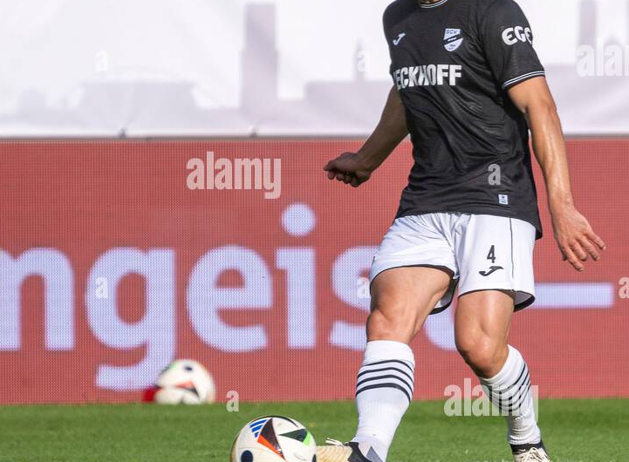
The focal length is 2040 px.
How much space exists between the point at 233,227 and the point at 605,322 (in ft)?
7.01

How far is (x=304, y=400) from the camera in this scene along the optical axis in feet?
36.9

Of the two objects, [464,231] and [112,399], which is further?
[112,399]

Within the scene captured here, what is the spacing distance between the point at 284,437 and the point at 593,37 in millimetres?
6664

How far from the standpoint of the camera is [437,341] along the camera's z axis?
11.3m

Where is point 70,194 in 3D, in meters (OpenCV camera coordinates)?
(-1.36, -0.20, 11.32)

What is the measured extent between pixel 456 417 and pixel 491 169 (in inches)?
159

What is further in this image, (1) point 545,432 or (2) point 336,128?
(2) point 336,128

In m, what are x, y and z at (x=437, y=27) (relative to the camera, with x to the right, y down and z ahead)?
(0.40, -0.66, 6.66)

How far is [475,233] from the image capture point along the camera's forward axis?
655 centimetres

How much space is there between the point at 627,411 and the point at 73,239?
315cm

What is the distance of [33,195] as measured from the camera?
11.3 metres

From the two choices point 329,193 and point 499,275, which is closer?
point 499,275

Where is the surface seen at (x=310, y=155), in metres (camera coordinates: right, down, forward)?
(-0.02, -0.42, 11.39)

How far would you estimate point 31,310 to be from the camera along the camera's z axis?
36.7 ft

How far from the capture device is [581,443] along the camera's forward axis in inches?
354

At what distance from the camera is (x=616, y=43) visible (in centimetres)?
1264

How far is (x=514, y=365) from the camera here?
6.64 m

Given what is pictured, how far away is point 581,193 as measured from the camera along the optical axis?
1147cm

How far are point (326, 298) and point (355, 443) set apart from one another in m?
4.84

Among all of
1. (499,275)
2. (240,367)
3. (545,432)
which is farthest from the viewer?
(240,367)

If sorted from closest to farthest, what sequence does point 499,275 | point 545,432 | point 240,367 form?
point 499,275, point 545,432, point 240,367

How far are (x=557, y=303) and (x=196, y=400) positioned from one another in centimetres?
210
